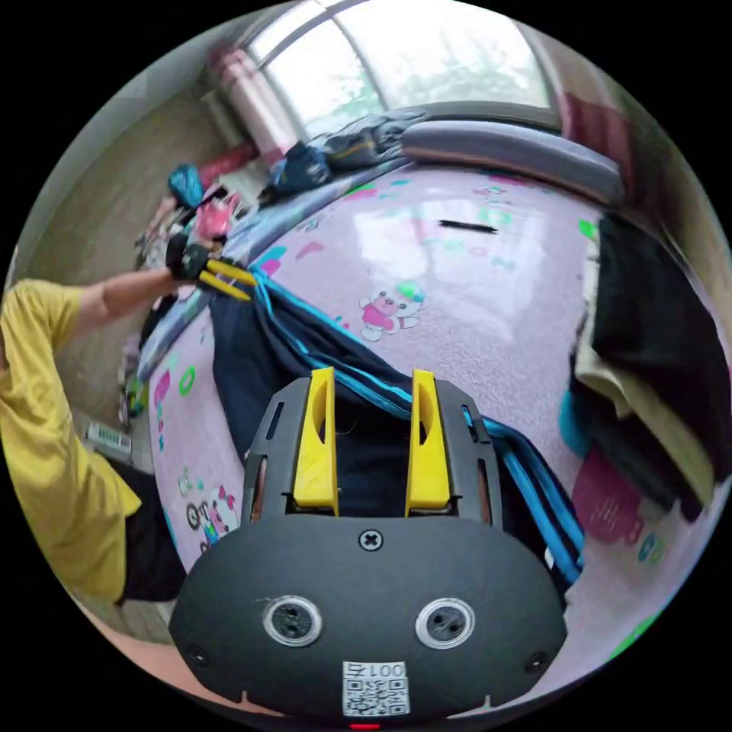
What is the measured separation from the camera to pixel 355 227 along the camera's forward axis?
0.60 meters

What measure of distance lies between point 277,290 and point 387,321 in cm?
34.4

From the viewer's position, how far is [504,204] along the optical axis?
456 millimetres

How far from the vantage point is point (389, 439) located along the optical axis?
26.3 cm

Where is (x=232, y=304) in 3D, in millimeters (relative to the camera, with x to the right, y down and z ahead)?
(-457, -226, 612)

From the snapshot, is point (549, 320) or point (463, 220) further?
point (463, 220)

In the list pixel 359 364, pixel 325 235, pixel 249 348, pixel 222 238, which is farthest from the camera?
pixel 222 238

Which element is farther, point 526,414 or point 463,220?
point 463,220

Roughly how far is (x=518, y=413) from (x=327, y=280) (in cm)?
48.3

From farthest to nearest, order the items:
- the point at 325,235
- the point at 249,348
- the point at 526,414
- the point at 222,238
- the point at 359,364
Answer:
1. the point at 222,238
2. the point at 325,235
3. the point at 249,348
4. the point at 359,364
5. the point at 526,414

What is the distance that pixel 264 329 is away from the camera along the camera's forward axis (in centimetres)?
46.2

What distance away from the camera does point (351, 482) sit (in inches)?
10.13

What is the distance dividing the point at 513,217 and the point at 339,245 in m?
0.52

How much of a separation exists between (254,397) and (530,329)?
50.7cm

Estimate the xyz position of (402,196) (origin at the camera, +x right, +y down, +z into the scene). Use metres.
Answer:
(0.128, -0.660, 0.638)

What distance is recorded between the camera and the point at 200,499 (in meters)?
0.32

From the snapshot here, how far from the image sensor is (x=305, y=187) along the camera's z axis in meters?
0.91

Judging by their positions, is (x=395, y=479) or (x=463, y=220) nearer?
(x=395, y=479)

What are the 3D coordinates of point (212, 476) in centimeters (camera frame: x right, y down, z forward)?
(-31.6, 21.2, 33.4)

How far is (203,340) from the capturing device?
59.5 centimetres

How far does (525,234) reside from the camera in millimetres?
377

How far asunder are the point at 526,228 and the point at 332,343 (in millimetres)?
575

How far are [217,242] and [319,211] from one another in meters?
0.66
